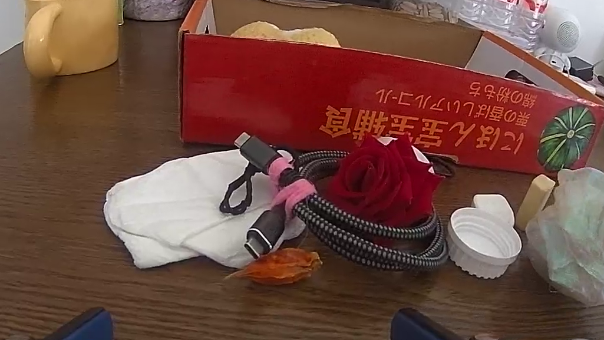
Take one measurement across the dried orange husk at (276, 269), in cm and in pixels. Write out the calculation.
Real size ≈ 3.2 cm
Opposite edges: (247, 279), (319, 255)
Size in pixels = √((319 − 247)² + (279 − 255)²) = 76 px
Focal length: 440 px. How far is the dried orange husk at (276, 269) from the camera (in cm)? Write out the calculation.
Distance = focal length × real size ÷ size in pixels = 440 × 3.2 ÷ 76 = 18.5 cm
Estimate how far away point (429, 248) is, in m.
0.194
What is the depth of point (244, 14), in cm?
43.4
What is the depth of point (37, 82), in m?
0.365
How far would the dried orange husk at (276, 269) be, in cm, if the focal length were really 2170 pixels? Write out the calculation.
Distance = focal length × real size ÷ size in pixels = 2170 × 3.2 ÷ 76 = 91.4 cm
